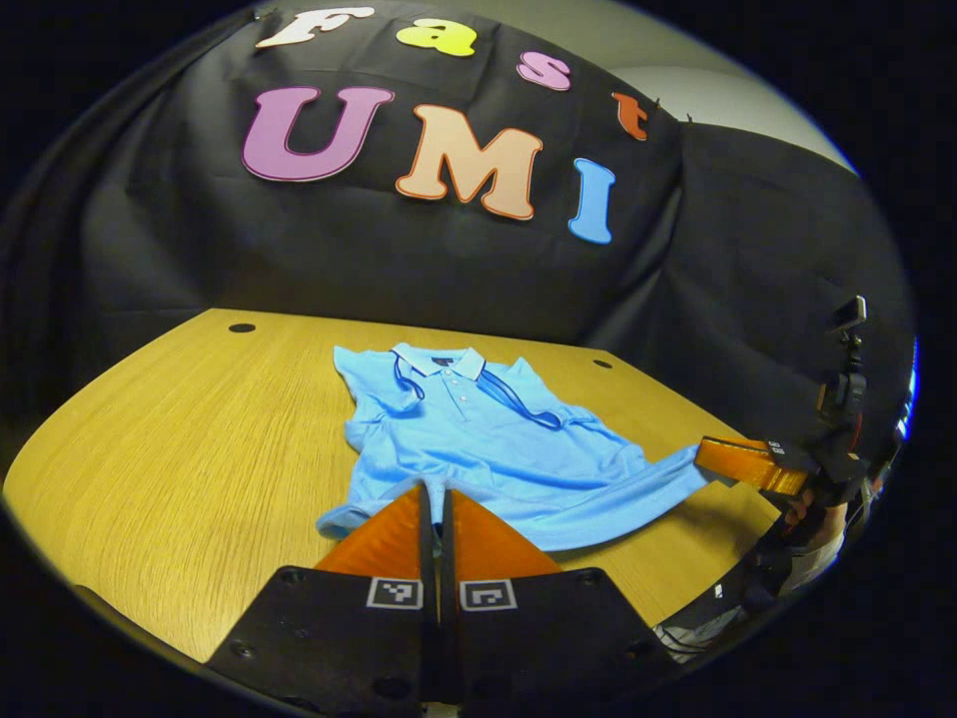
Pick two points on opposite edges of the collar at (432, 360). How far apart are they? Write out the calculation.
True size ≈ 13.8 cm
Opposite edges: (402, 358), (484, 365)
Size in pixels = √((484 − 402)² + (365 − 358)²) = 82 px
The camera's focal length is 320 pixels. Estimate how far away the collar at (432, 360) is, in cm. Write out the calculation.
Distance = focal length × true size ÷ size in pixels = 320 × 13.8 ÷ 82 = 53.9 cm
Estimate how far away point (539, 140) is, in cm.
58.3
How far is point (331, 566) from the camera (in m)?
0.076
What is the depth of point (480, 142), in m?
0.567
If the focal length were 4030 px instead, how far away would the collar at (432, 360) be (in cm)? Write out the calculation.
Distance = focal length × true size ÷ size in pixels = 4030 × 13.8 ÷ 82 = 678.2 cm
